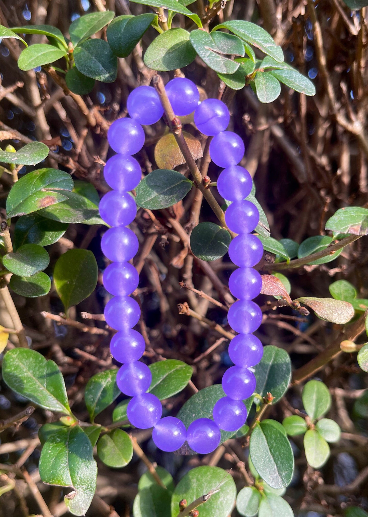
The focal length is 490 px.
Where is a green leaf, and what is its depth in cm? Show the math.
Pixel: (254, 37)
Opposite edges: (225, 22), (283, 54)
Size in the image = sqrt((283 - 225)^2 + (54 - 22)^2) = 66 px
True size ≈ 1.3 cm
Distance = focal length * true size / size in the image = 490 * 1.3 / 66 = 9.7 cm
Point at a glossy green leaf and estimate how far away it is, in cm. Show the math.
Pixel: (36, 379)
Opposite edges: (5, 353), (69, 409)
Size in the image = sqrt((69 - 5)^2 + (409 - 353)^2) = 85 px
True size ≈ 2.0 cm
Distance = focal length * true size / size in the image = 490 * 2.0 / 85 = 11.5 cm
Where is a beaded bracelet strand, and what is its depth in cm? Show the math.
Pixel: (128, 274)
Opposite edges: (169, 82), (193, 450)
Size in the image = sqrt((193 - 169)^2 + (450 - 82)^2) = 369 px
True size ≈ 8.1 cm
Distance = focal length * true size / size in the image = 490 * 8.1 / 369 = 10.8 cm
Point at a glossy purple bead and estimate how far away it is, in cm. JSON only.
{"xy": [182, 95], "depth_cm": 10.2}
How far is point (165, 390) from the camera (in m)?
0.120
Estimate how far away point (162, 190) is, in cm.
11.1
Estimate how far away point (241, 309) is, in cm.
10.9
